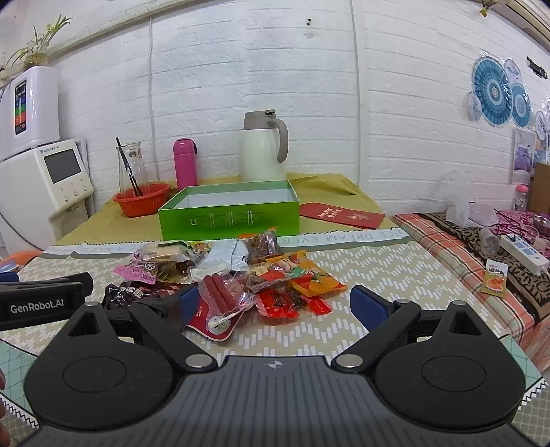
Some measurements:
Input: Horizontal direction for moving the green box @ [230, 210] to the red basket @ [134, 207]? (left/right)
Output: left
Input: Where the white jug @ [264, 149] currently is, that's where the plaid cloth @ [449, 250] should go; what's the move in the camera's left/right, up/down and forward/back directions? (Unit: millimeters)
Output: 468 mm to the left / 259 mm up / 109 mm forward
Input: Taking the plaid cloth @ [449, 250] as the fixed target, in which direction, right or left, must the red envelope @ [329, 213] travel within the frame?
Output: right
Input: in this photo, which way does the red envelope have to slide to end up at the pink bottle: right or left?
Output: left
Input: Answer down or up: on screen, which way is the plaid cloth @ [449, 250] from the pink bottle?
Output: down
